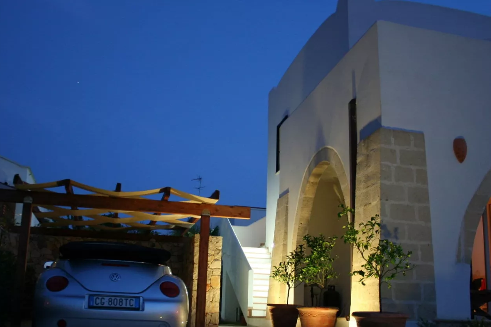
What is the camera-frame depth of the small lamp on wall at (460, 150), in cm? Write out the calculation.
Edges: (457, 136), (463, 162)
Real size parallel to the image plane ≈ 36.5 cm
Apparent size = √((463 − 457)² + (162 − 136)²) = 27 px
Focal length ≈ 490 px
Distance = focal length × real size ÷ apparent size = 490 × 36.5 ÷ 27 = 662.4 cm
